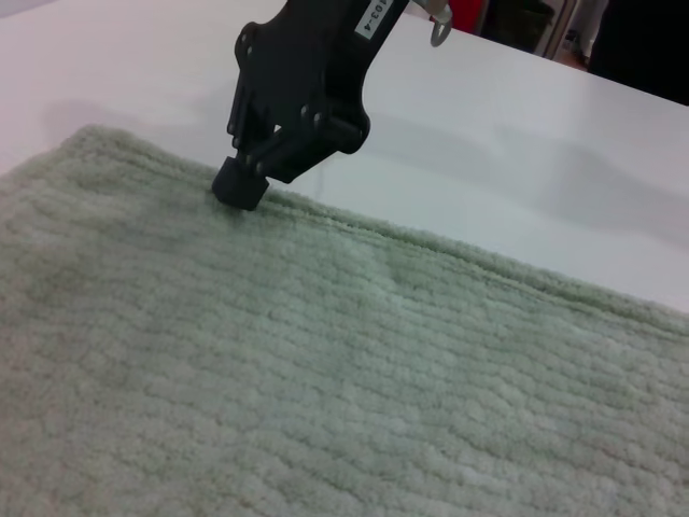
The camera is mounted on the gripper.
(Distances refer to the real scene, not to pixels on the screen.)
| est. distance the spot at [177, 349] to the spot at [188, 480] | 2.0 inches |
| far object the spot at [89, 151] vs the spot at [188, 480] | the spot at [89, 151] |
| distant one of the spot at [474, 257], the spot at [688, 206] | the spot at [688, 206] |
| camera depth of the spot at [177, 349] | 9.0 inches |
